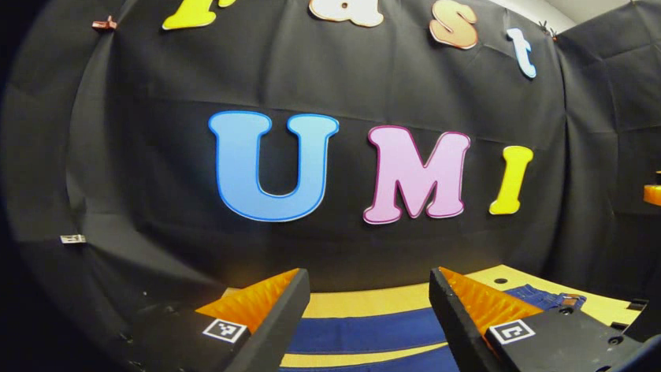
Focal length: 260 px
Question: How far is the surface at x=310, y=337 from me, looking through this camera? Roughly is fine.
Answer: 22 inches.

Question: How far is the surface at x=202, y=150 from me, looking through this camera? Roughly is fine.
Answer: 25 inches.

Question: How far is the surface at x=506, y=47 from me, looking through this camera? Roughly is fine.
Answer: 28 inches.

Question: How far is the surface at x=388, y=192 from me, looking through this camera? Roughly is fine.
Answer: 28 inches.

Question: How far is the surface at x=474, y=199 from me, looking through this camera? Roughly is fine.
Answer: 31 inches.

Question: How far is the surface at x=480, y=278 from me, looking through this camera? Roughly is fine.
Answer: 32 inches.

